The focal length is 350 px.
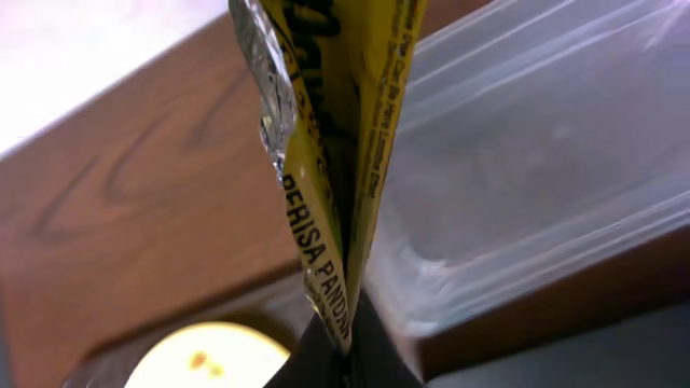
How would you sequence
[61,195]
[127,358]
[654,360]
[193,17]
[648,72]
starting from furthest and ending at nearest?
1. [61,195]
2. [193,17]
3. [127,358]
4. [648,72]
5. [654,360]

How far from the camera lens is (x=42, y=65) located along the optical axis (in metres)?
0.310

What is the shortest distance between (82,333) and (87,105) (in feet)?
0.766

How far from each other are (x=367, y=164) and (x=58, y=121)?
17.36 inches

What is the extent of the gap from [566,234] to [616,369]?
0.303 ft

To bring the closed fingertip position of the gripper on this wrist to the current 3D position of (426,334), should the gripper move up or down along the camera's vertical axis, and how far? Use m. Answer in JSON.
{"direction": "down", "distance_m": 0.072}

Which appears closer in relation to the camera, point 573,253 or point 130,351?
point 573,253

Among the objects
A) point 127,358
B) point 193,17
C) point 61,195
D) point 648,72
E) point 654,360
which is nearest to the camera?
point 654,360

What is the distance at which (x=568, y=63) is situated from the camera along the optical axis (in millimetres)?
267

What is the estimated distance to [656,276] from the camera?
235 millimetres

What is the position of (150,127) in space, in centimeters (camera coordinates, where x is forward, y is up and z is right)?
(34.9, 6.5, -19.2)

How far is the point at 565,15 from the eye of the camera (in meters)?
0.274

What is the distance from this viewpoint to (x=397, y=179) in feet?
0.918

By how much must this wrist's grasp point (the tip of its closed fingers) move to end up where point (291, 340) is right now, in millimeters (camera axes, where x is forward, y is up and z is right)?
(187, -84, -40)

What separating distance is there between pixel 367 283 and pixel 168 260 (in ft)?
0.610

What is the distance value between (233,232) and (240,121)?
103 millimetres

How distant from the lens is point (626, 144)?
0.810 feet

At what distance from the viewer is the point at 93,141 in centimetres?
36.3

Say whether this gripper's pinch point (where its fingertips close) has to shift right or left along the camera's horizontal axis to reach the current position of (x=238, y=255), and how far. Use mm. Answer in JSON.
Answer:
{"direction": "left", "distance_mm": 90}

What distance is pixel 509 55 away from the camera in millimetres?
279

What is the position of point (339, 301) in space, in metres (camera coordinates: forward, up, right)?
(0.067, -0.021, -0.001)

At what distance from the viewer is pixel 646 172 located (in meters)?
0.242

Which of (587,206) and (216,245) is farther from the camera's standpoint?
(216,245)

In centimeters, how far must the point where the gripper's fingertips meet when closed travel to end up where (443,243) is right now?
18.3

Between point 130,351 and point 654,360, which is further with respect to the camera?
point 130,351

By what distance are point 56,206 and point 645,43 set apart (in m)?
0.545

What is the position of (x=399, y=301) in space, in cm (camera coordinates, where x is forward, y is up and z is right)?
(26.9, -8.4, 4.4)
